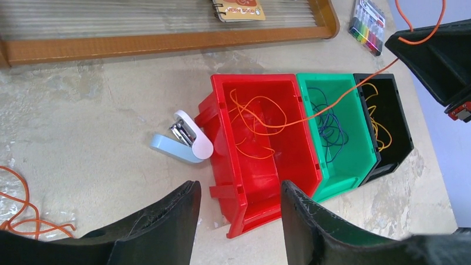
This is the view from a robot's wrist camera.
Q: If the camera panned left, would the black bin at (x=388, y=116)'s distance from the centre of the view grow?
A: Yes
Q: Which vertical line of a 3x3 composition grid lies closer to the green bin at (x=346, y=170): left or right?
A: Right
